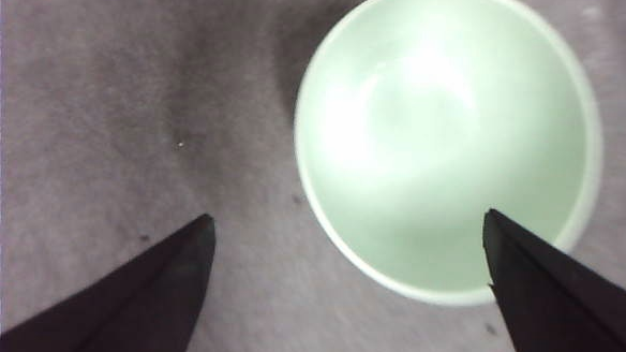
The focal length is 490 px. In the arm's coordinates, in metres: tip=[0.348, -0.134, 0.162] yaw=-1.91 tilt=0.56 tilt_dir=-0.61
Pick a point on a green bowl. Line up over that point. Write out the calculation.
Green bowl: pixel (446, 105)
Going straight down, the gripper lands at: (322, 215)
Offset right in the image ≈ 0.071 m
Offset up in the image ≈ 0.055 m
Image right, in the arm's axes = (cos(yaw), sin(yaw)) = (cos(-1.91), sin(-1.91)) = (-0.333, -0.943)
Image up, in the arm's axes = (-sin(yaw), cos(yaw)) = (0.943, -0.333)
Move = offset right × image right + offset up × image up = 0.071 × (-0.333, -0.943) + 0.055 × (0.943, -0.333) = (0.028, -0.085) m
New position = tip + move = (0.348, -0.134) + (0.028, -0.085) = (0.376, -0.219) m
Distance to move = √(0.028² + (-0.085)²) = 0.089 m
Lined up before the move (within 0.02 m)? 0.089 ≥ 0.02, so no
